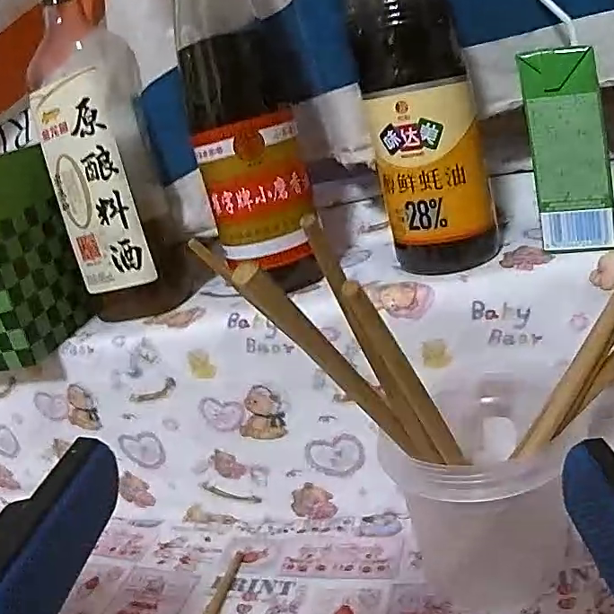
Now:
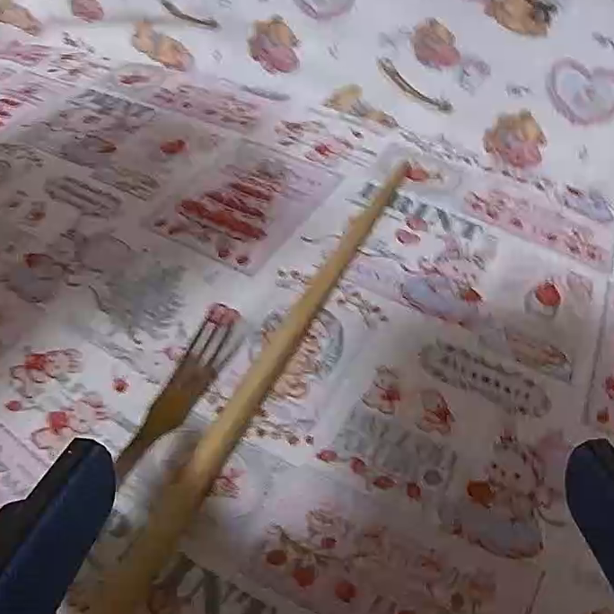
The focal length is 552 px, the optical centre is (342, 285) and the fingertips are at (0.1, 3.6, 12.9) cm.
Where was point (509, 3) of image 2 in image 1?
[253, 423]
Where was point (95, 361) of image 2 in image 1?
out of view
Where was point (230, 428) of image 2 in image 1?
out of view
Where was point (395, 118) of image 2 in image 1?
[232, 516]
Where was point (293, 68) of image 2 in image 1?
[154, 502]
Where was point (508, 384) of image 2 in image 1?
out of view
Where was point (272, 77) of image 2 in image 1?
[145, 510]
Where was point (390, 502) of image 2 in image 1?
out of view
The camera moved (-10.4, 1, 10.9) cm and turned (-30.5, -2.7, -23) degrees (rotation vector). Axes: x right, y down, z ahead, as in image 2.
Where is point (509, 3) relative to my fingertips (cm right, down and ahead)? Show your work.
Match in image 1: (253, 423)
Lens distortion: too large to triangulate
Depth by eye ≈ 20.7 cm
Right of the camera ≈ 7.2 cm
Down from the camera ≈ -12.1 cm
Offset = (right, down, depth) − fingertips = (7.2, -12.1, 20.7) − (0.1, 3.6, 12.9) = (7.1, -15.7, 7.8) cm
Would closing now pinch that exact spot? no
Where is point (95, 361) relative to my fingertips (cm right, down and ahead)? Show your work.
Match in image 1: out of view, so can't triangulate
Depth by eye ≈ 16.1 cm
Right of the camera ≈ -7.8 cm
Down from the camera ≈ 2.4 cm
Offset = (right, down, depth) − fingertips = (-7.8, 2.4, 16.1) − (0.1, 3.6, 12.9) = (-7.9, -1.2, 3.2) cm
Would closing now pinch that exact spot? no
